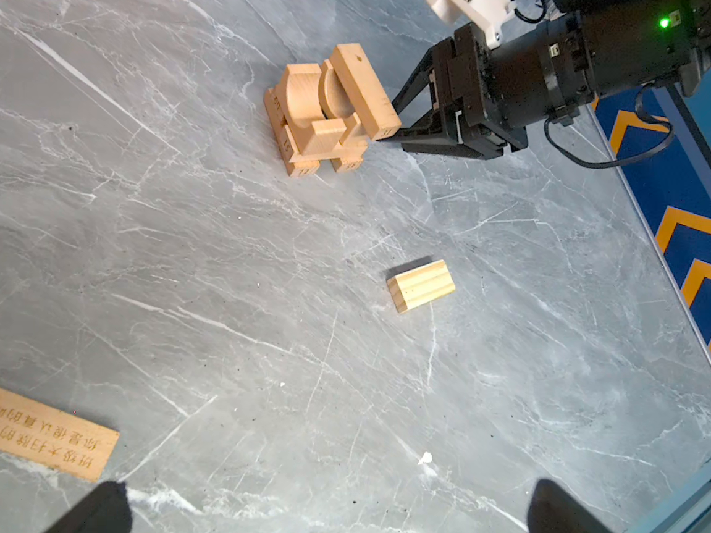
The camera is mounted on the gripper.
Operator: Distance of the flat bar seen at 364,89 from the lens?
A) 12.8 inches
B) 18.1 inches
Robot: A)
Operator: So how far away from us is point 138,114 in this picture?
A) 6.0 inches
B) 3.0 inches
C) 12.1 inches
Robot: C)
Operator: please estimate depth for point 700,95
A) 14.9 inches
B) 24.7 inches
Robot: B)
